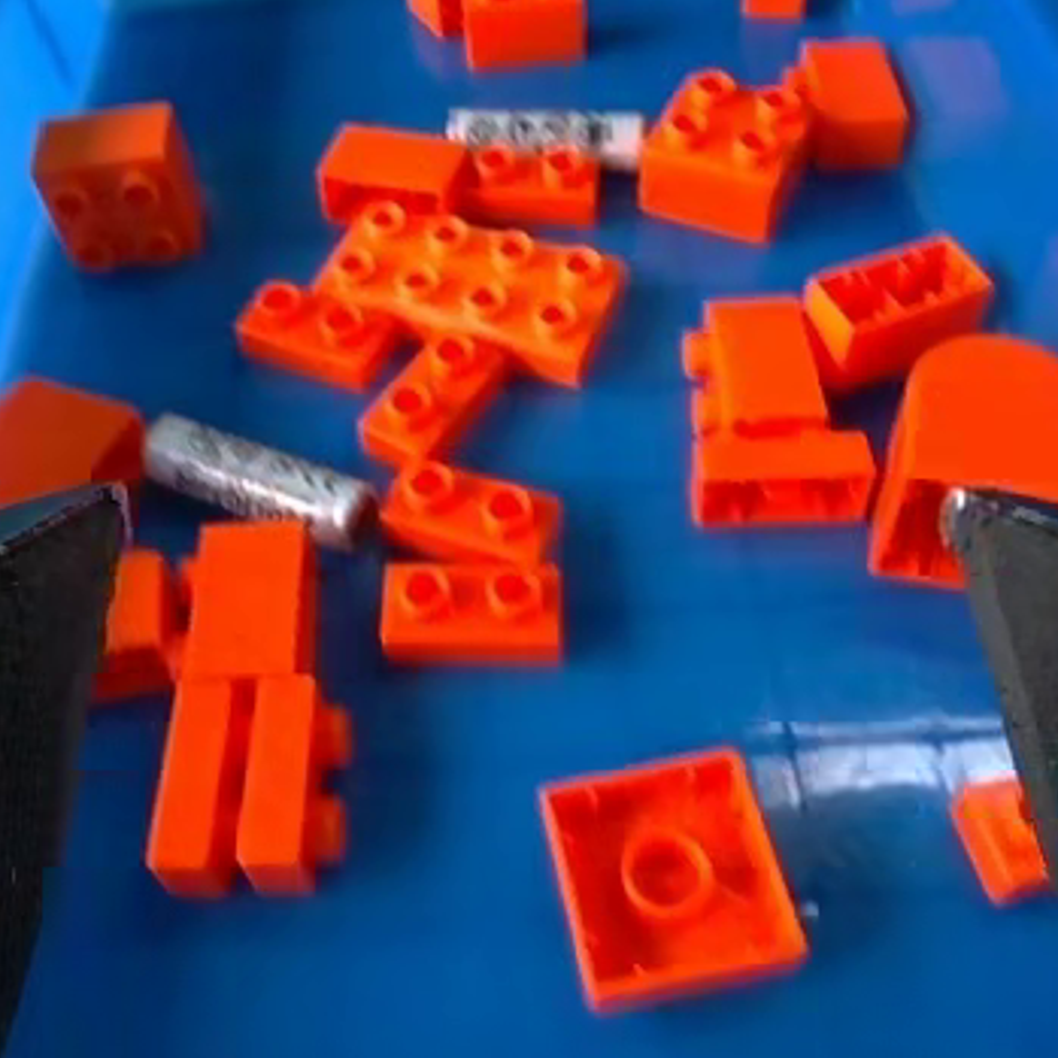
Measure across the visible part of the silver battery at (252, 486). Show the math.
Physical size: about 1.4 cm
Edge pixels: (242, 517), (267, 445)
Apparent size = sqrt((267 - 242)^2 + (517 - 445)^2) = 76 px
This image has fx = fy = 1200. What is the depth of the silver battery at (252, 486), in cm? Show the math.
Distance = focal length * physical size / apparent size = 1200 * 1.4 / 76 = 22.1 cm
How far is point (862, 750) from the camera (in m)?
0.190
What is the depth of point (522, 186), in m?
0.269
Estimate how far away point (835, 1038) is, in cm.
16.4
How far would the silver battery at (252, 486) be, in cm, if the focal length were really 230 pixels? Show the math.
Distance = focal length * physical size / apparent size = 230 * 1.4 / 76 = 4.2 cm
